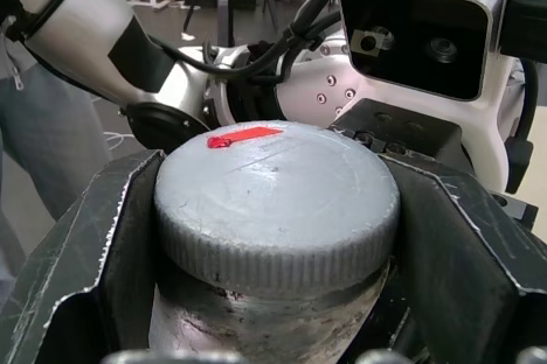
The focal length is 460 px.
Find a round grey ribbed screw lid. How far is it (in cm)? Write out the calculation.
Position in the image: (288, 212)
Endpoints: (157, 208), (397, 208)
Apparent size = 397 - 157 = 240 px
True size ≈ 4.1 cm
Depth = focal length · true size / apparent size = 460 · 4.1 / 240 = 7.9 cm
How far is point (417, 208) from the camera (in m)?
0.080
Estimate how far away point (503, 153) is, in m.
0.159
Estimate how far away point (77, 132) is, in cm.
88.5
